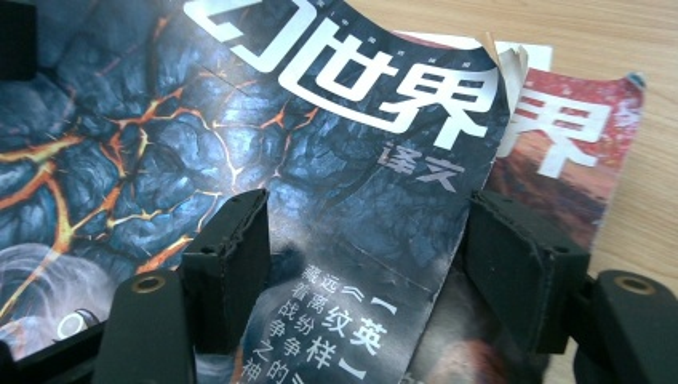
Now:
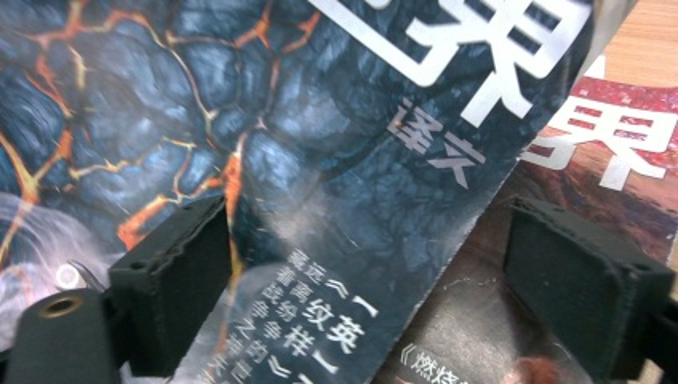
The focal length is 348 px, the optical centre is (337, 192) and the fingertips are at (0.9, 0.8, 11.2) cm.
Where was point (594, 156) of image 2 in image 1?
[534, 144]
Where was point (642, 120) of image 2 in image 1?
[579, 111]
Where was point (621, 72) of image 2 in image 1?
[566, 65]
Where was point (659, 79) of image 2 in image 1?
[600, 72]
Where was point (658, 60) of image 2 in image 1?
[601, 54]
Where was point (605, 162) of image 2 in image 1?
[544, 151]
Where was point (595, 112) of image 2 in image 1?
[538, 103]
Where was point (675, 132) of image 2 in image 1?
[606, 123]
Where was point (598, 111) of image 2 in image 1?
[541, 101]
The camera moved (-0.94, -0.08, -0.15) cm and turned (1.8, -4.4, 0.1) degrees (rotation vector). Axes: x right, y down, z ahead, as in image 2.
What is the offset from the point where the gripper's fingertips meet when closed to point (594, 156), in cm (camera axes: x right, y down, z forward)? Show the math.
Same point in image 1: (534, 144)
Lens distortion: small
With the camera's turn undone = (534, 144) rotated by (-1.8, 4.4, -0.1) degrees = (570, 153)
Parallax in x = 570 − 594 = -24 px
Pixels from centre = 570 − 337 = 233 px
Depth = (focal length × move right − pixels from centre × move ahead) ÷ parallax = (348 × (-0.94) − 233 × (-0.15)) ÷ (-24) = (-327.12 − (-34.95)) ÷ (-24) = -292.17 ÷ (-24) = 12.2 cm
Right of the camera = (x − centre x) × depth ÷ focal length = (594 − 337) × 12.2 ÷ 348 = 9.0 cm
Down from the camera = (y − centre y) × depth ÷ focal length = (156 − 192) × 12.2 ÷ 348 = -1.3 cm
From the fingertips = (right, down, depth) − fingertips = (9.0, -1.3, 12.2) − (0.9, 0.8, 11.2) = (8.1, -2.1, 1.0) cm
Between the fingers? no
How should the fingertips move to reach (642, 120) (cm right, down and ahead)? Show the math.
Same point in image 1: (579, 111)
Lens distortion: small
With the camera's turn undone = (579, 111) rotated by (-1.8, 4.4, -0.1) degrees = (619, 118)
Parallax in x = 619 − 642 = -23 px
Pixels from centre = 619 − 337 = 282 px
Depth = (focal length × move right − pixels from centre × move ahead) ÷ parallax = (348 × (-0.94) − 282 × (-0.15)) ÷ (-23) = (-327.12 − (-42.3)) ÷ (-23) = -284.82 ÷ (-23) = 12.4 cm
Right of the camera = (x − centre x) × depth ÷ focal length = (642 − 337) × 12.4 ÷ 348 = 10.9 cm
Down from the camera = (y − centre y) × depth ÷ focal length = (120 − 192) × 12.4 ÷ 348 = -2.6 cm
From the fingertips = (right, down, depth) − fingertips = (10.9, -2.6, 12.4) − (0.9, 0.8, 11.2) = (10.0, -3.4, 1.2) cm
Between the fingers? no
